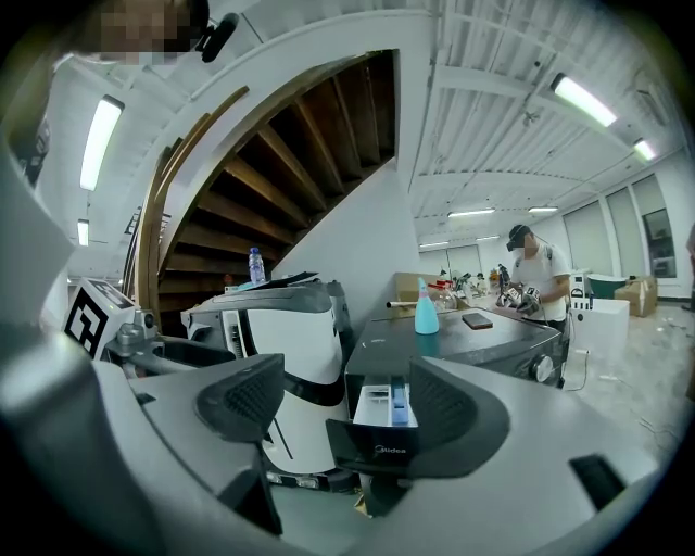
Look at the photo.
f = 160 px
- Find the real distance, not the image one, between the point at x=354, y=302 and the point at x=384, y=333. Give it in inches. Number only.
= 48.0
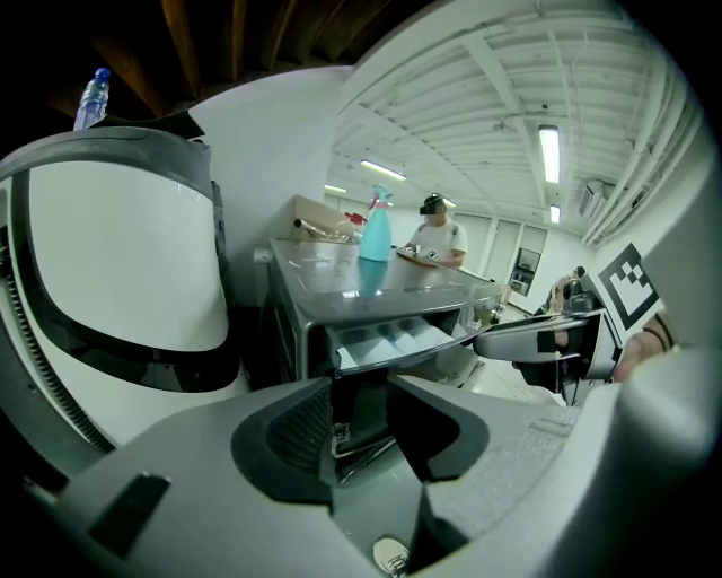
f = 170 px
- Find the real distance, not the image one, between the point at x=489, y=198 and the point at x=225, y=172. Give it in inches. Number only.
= 211.2
